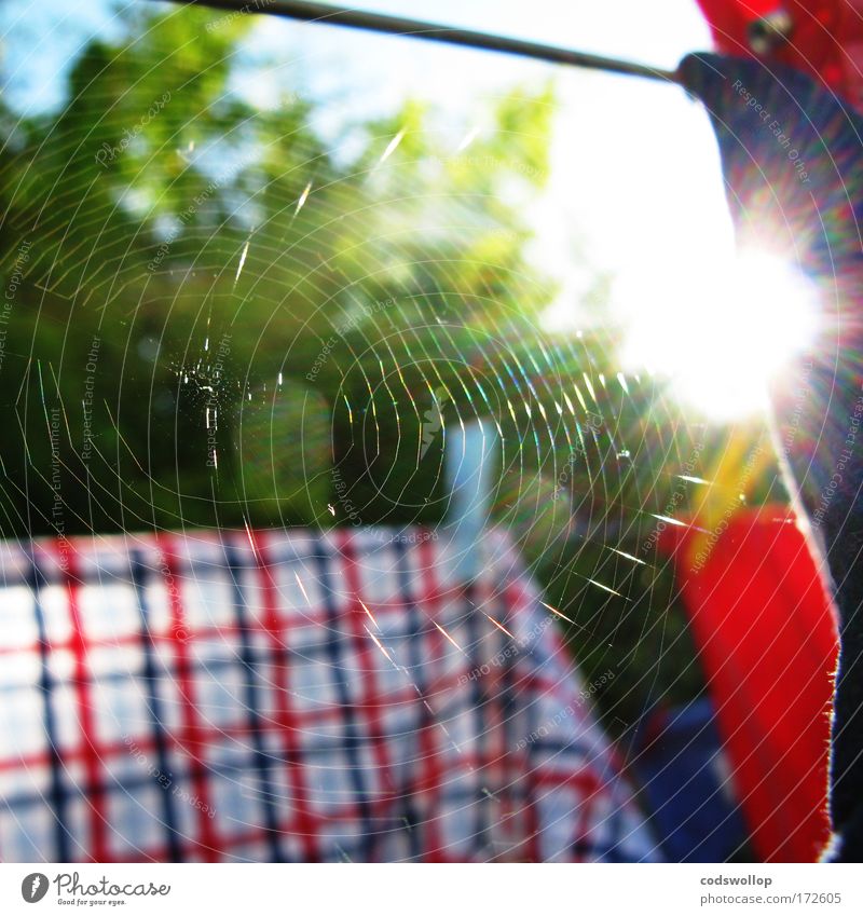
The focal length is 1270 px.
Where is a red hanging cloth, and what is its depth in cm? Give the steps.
Position in the image: (767, 671)
Edge pixels: (741, 513), (799, 859)
Apparent size = sqrt((799 - 741)^2 + (859 - 513)^2) = 351 px
Actual size: about 45.0 cm
Distance = focal length * actual size / apparent size = 1270 * 45.0 / 351 = 162.8 cm
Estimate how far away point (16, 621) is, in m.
1.577
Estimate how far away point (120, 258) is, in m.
1.382
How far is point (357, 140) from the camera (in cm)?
141.7
